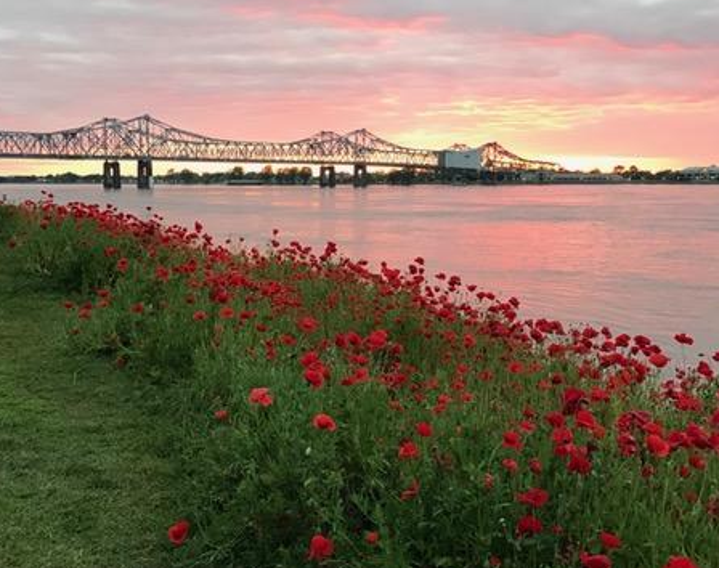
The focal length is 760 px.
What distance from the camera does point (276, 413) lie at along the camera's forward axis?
4.81 meters

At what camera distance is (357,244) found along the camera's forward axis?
38.7 m

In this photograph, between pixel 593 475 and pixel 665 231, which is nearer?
pixel 593 475

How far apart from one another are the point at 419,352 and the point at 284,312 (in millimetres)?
1522

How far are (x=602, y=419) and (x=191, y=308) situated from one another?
455 cm

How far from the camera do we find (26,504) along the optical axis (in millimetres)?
4899

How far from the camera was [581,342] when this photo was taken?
23.1 feet

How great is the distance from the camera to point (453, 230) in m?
49.3

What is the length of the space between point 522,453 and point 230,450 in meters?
1.81

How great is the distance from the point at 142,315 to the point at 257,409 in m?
3.90

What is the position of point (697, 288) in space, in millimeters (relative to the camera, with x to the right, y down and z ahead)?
(10251, 123, 23344)

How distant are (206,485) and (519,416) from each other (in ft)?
7.24

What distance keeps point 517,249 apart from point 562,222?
24306 millimetres

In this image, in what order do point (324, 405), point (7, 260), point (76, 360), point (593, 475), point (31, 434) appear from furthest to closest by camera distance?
point (7, 260) > point (76, 360) > point (31, 434) > point (324, 405) > point (593, 475)

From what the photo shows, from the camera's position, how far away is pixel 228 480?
477 centimetres

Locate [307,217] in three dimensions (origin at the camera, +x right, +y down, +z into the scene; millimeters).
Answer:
(-4621, -5886, 67455)

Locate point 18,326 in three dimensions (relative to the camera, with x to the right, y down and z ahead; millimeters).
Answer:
(-4504, 563, 10025)

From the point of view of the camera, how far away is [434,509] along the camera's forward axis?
12.6ft

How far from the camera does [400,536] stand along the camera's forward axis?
3.81 m

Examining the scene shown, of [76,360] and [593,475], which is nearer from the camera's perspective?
[593,475]

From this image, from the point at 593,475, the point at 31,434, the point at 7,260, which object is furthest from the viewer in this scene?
the point at 7,260

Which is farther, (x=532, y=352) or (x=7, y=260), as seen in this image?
(x=7, y=260)

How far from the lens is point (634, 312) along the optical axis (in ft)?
61.7
